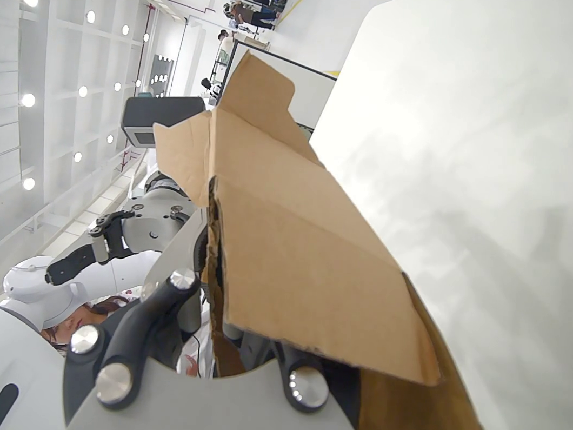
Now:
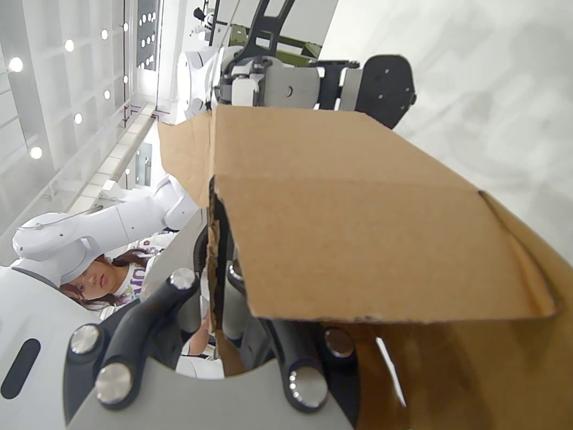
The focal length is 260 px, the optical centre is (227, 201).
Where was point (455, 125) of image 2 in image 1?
[411, 228]
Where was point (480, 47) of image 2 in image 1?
[430, 171]
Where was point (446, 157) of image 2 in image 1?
[404, 254]
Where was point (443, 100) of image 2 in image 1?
[402, 206]
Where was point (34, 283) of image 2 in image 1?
[19, 325]
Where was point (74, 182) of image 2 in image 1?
[60, 217]
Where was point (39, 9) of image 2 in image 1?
[61, 56]
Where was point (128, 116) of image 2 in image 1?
[127, 161]
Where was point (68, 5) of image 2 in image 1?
[89, 56]
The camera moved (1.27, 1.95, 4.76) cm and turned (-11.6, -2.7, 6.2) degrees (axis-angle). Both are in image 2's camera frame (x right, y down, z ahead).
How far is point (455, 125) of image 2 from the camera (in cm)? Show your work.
In image 1: (411, 228)
Lens distortion: too large to triangulate
Depth ≈ 21.4 cm
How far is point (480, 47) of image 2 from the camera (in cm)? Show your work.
In image 1: (430, 171)
Lens distortion: too large to triangulate
Depth ≈ 19.4 cm
